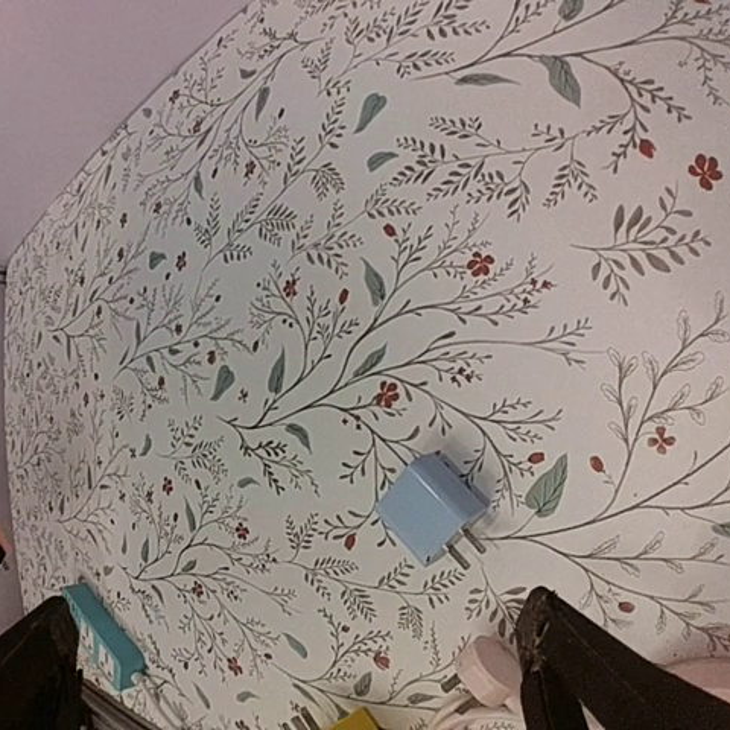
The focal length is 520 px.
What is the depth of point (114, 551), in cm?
51.9
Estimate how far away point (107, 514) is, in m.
0.53
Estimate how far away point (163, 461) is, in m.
0.45
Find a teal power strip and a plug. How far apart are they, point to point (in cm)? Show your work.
Teal power strip: at (104, 642), depth: about 48.1 cm
Plug: at (429, 508), depth: about 24.1 cm
Offset across the image: about 35.5 cm
Depth offset = 48.1 - 24.1 = 24.0 cm
Straight-line distance = sqrt(offset across the image^2 + depth offset^2) = sqrt(35.5^2 + 24.0^2) = 42.9 cm
